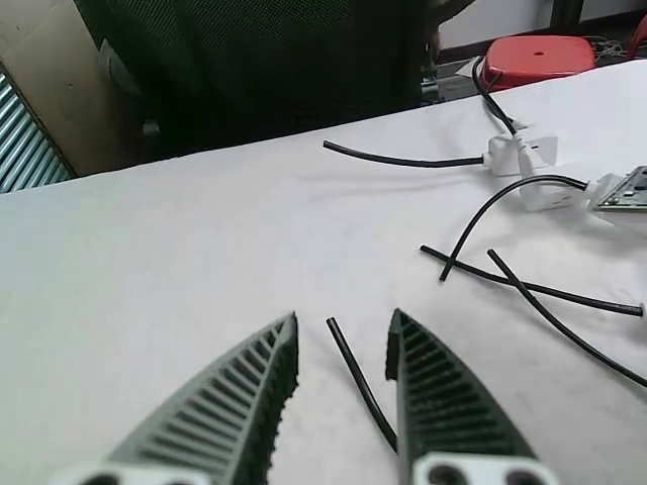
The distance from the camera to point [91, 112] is 1172 mm.
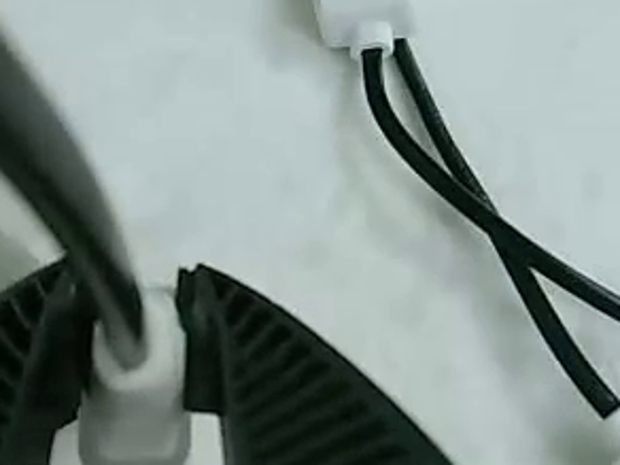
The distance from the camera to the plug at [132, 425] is 127 mm.
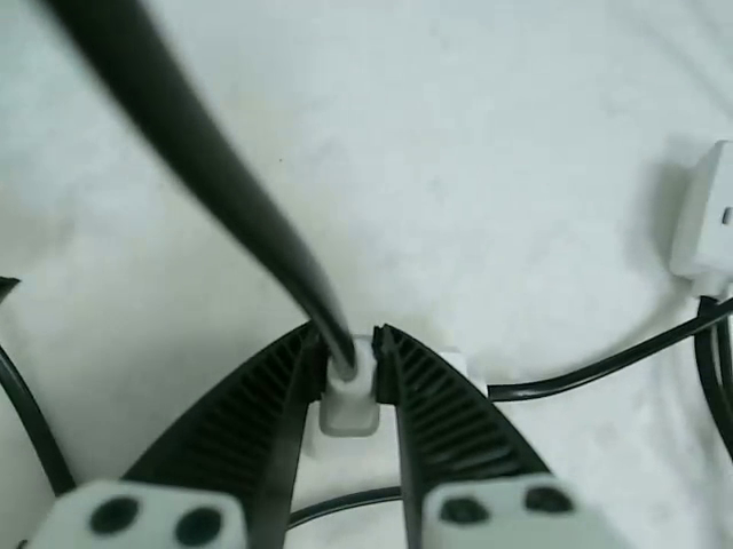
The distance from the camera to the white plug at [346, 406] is 127 mm.
